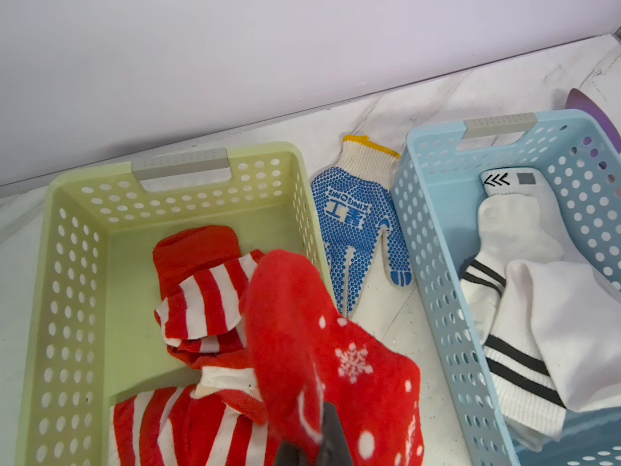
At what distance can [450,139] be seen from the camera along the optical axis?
1.056ft

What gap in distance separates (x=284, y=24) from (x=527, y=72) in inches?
14.49

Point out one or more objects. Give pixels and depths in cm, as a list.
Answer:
- green basket (71,229): 28.3 cm
- blue dotted glove (357,219): 36.2 cm

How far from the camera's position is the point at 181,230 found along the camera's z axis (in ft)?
1.15

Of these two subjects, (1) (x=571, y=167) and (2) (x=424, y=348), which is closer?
(2) (x=424, y=348)

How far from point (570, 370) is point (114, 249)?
424 millimetres

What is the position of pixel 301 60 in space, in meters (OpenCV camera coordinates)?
(-0.010, -0.187, 0.385)

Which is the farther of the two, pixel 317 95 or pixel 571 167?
pixel 317 95

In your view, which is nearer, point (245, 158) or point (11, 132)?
point (245, 158)

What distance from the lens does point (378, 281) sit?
341mm

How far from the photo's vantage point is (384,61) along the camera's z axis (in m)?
0.43

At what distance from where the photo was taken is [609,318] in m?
0.27

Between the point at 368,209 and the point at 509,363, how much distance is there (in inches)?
7.43

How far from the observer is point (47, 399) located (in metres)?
0.23

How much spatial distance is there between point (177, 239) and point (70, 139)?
17.0cm

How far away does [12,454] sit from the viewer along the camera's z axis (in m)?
0.27

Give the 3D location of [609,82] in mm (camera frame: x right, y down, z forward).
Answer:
(441, -208, 479)

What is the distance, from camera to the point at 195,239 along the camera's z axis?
333 millimetres
